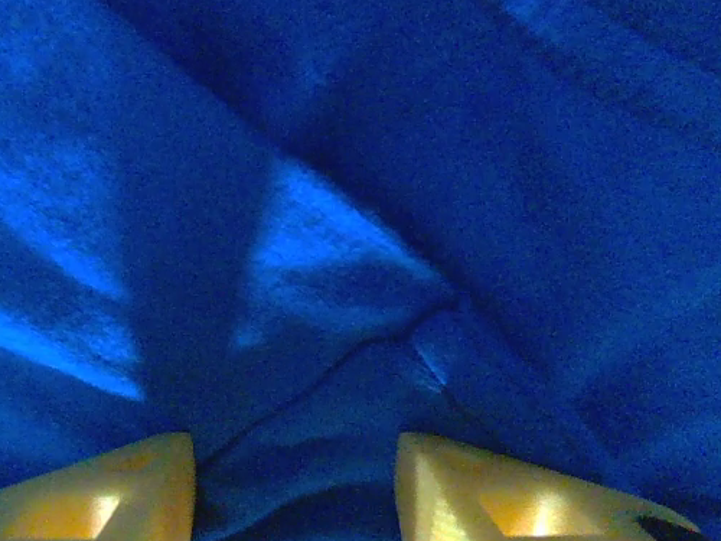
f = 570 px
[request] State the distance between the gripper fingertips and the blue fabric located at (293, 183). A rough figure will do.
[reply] Close to 49 mm.
